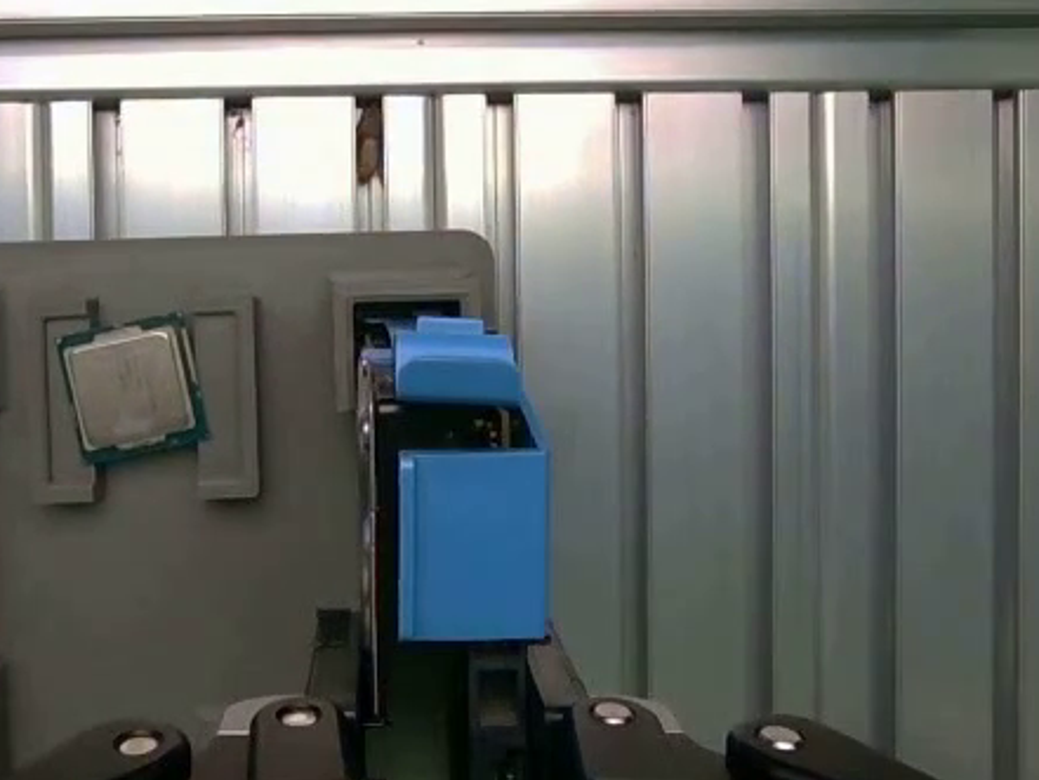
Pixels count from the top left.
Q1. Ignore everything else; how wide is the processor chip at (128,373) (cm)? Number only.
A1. 3.5

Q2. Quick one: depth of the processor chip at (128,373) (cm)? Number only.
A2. 26.2

